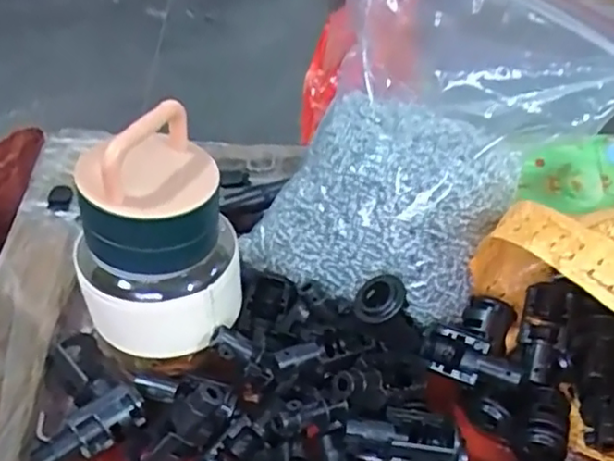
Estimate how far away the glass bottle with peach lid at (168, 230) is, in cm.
29.5
